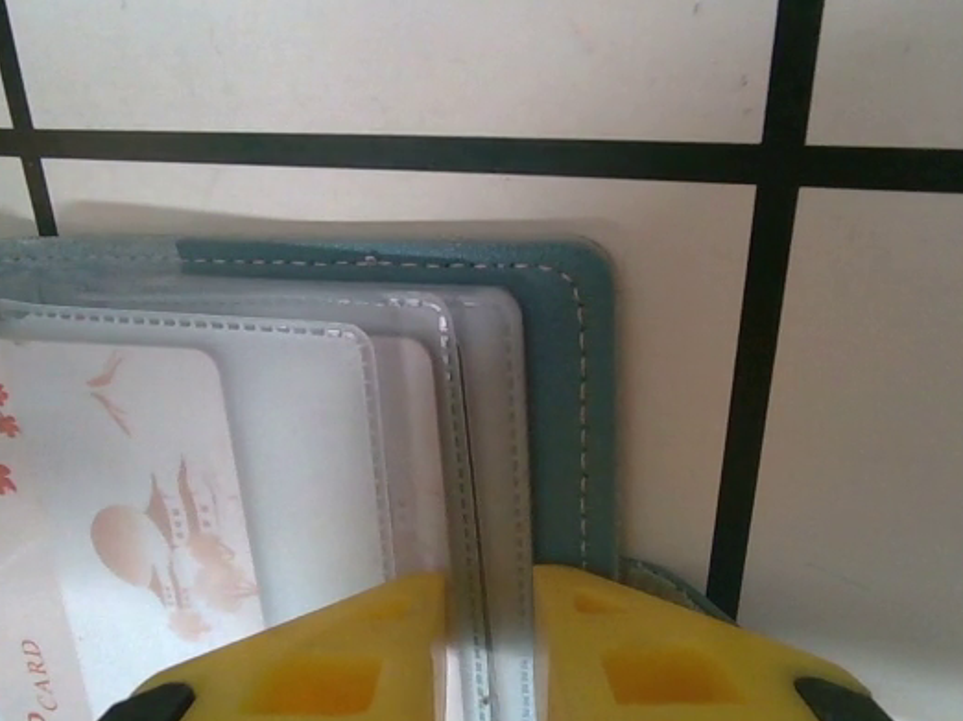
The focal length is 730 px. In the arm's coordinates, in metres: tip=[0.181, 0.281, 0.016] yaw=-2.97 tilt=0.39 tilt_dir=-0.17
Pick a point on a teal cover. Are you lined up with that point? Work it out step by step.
Teal cover: at (576, 388)
Where the gripper would land: (489, 608)
Gap right in the image ~ 0.009 m
Gap up in the image ~ 0.030 m
Image right, in the arm's axes = (cos(yaw), sin(yaw)) = (cos(-2.97), sin(-2.97)) = (-0.985, -0.171)
Image up, in the arm's axes = (-sin(yaw), cos(yaw)) = (0.171, -0.985)
Move = gap right * image right + gap up * image up = 0.009 * (-0.985, -0.171) + 0.030 * (0.171, -0.985) = (-0.004, -0.031) m
New position = tip + move = (0.181, 0.281) + (-0.004, -0.031) = (0.177, 0.250) m
Distance to move = sqrt((-0.004)**2 + (-0.031)**2) = 0.031 m
Lined up (within 0.02 m)? 0.031 >= 0.02, so no
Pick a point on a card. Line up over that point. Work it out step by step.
Card: at (87, 480)
Where the gripper would land: (489, 608)
Gap right in the image ~ -0.053 m
Gap up in the image ~ 0.014 m
Image right, in the arm's axes = (cos(yaw), sin(yaw)) = (cos(-2.97), sin(-2.97)) = (-0.985, -0.171)
Image up, in the arm's axes = (-sin(yaw), cos(yaw)) = (0.171, -0.985)
Move = gap right * image right + gap up * image up = -0.053 * (-0.985, -0.171) + 0.014 * (0.171, -0.985) = (0.055, -0.005) m
New position = tip + move = (0.181, 0.281) + (0.055, -0.005) = (0.236, 0.276) m
Distance to move = sqrt(0.055**2 + (-0.005)**2) = 0.055 m
Lined up before the move (within 0.02 m)? 0.055 >= 0.02, so no
